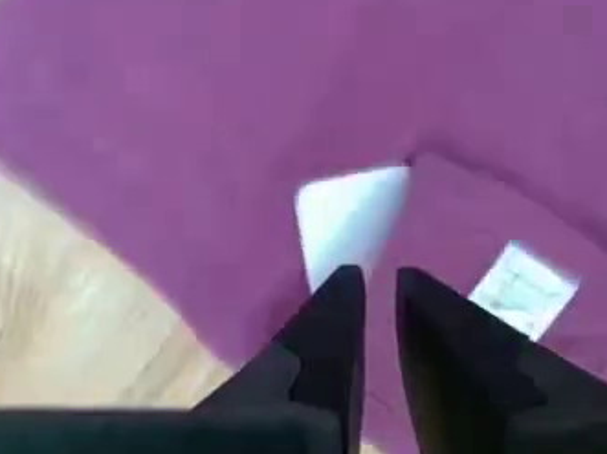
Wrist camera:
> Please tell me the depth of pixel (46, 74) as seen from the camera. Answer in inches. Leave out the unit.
7.7
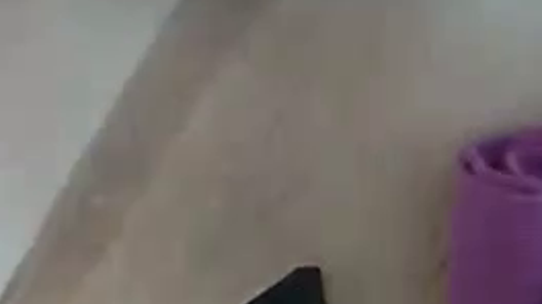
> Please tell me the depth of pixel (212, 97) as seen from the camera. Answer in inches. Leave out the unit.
4.2
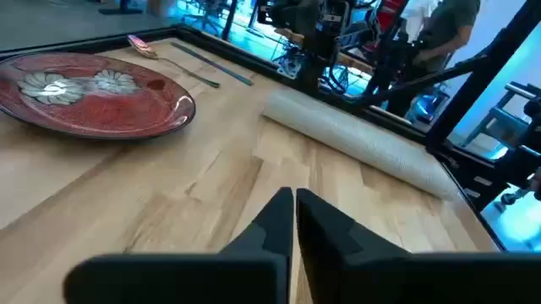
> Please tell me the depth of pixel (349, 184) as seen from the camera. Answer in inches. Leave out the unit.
16.9
